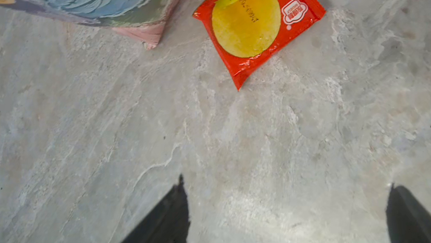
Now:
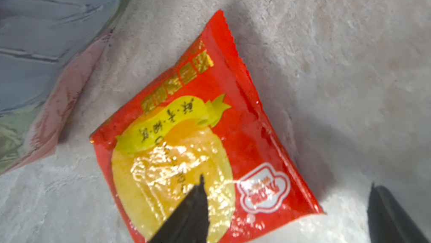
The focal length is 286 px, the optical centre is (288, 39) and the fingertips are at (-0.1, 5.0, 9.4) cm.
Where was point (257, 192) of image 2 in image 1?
[291, 12]
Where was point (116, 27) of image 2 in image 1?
out of view
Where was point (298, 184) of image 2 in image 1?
[311, 6]
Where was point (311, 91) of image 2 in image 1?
out of view
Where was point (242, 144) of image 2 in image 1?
out of view
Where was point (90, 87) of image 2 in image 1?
[183, 2]
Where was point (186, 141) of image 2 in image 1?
out of view
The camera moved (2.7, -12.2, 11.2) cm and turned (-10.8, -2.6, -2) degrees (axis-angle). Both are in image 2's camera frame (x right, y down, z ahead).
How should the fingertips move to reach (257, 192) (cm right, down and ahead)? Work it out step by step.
Match in image 1: (291, 12)
Lens distortion: small
With the camera's turn undone = (291, 12) rotated by (10.8, 2.6, 2) degrees = (306, -44)
Disparity in y = -44 − 192 = -236 px
Pixels from centre = -44 − 39 = -83 px
Depth = (focal length × move down − pixels from centre × move ahead) / disparity = (286 × (-12.2) − (-83) × 11.2) / (-236) = (-3489.2 − (-929.6)) / (-236) = -2559.6 / (-236) = 10.8 cm
Right of the camera ≈ -1.2 cm
Down from the camera ≈ 5.4 cm
From the fingertips = (right, down, depth) − fingertips = (-1.2, 5.4, 10.8) − (-0.1, 5.0, 9.4) = (-1.1, 0.4, 1.4) cm
Between the fingers? maybe
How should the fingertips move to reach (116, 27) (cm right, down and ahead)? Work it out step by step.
Match in image 1: out of view, so can't triangulate
Estimated depth ≈ 16.5 cm
Right of the camera = (x − centre x) × depth / focal length = (116 − 288) × 16.5 / 286 = -9.9 cm
Down from the camera = (y − centre y) × depth / focal length = (27 − 39) × 16.5 / 286 = -0.7 cm
From the fingertips = (right, down, depth) − fingertips = (-9.9, -0.7, 16.5) − (-0.1, 5.0, 9.4) = (-9.8, -5.7, 7.1) cm
Between the fingers? no
